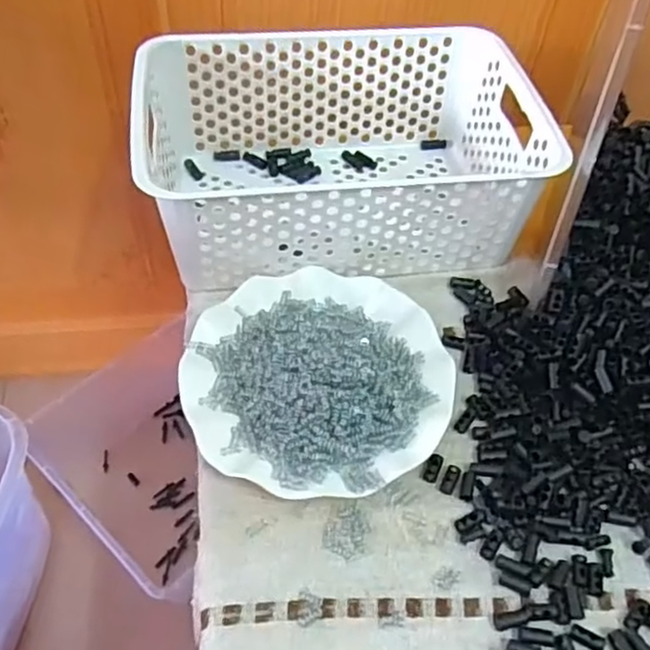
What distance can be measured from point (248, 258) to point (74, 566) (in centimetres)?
56.5

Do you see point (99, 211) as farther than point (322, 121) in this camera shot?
Yes

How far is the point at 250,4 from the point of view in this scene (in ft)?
2.102

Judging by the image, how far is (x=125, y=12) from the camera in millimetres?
636

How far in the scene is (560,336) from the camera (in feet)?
1.543

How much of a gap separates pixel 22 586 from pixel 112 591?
0.106 metres

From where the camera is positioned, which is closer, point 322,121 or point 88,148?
point 322,121

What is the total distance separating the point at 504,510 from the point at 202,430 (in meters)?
0.198

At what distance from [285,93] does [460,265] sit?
0.731 ft

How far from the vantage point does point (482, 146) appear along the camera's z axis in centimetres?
61.9

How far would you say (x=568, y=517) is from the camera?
1.396ft

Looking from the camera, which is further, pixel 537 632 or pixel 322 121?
pixel 322 121

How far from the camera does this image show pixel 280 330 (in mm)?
469

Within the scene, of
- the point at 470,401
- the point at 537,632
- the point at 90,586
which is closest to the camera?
the point at 537,632

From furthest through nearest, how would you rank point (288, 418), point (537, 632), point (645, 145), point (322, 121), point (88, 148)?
point (88, 148), point (322, 121), point (645, 145), point (288, 418), point (537, 632)

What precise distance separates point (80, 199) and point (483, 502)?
593 millimetres

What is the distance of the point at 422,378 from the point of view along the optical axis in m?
0.471

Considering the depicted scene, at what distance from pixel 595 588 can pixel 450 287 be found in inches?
9.69

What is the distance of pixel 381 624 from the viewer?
1.266 ft

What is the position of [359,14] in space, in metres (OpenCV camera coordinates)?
(0.034, -0.304, 0.661)

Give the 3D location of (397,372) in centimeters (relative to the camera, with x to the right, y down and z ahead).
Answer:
(5.0, 3.3, 46.0)

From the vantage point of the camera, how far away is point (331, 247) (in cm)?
50.3

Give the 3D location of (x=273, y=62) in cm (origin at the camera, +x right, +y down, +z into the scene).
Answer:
(-4.4, -22.8, 58.3)
